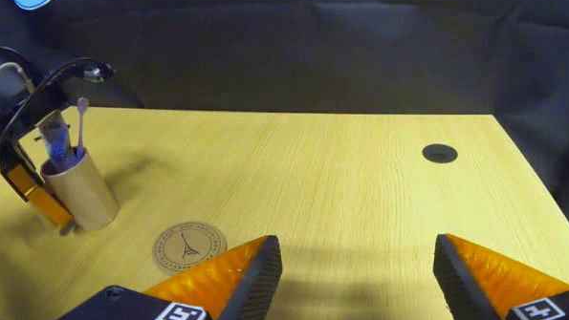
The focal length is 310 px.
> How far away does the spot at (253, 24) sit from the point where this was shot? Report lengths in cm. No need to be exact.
Depth: 46cm.
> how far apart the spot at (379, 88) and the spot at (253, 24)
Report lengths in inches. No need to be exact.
They're about 10in apart.
